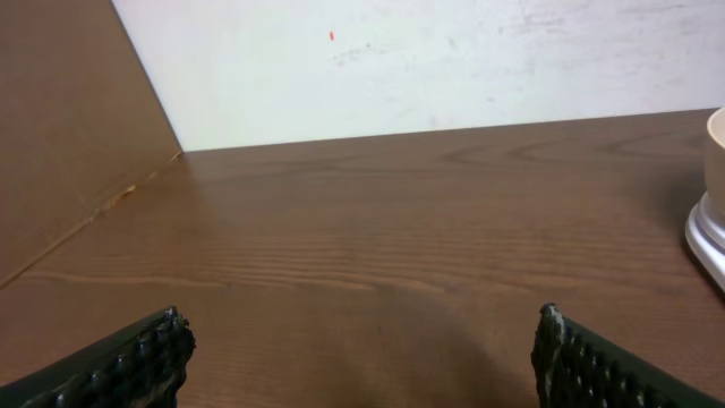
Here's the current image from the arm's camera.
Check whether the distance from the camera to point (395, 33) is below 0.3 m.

no

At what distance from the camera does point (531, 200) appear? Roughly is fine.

0.40 m

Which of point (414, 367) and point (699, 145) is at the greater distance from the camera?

point (699, 145)

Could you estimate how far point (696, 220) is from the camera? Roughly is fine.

0.29 m

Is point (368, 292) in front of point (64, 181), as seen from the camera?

yes

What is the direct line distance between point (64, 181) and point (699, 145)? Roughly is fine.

0.82 m

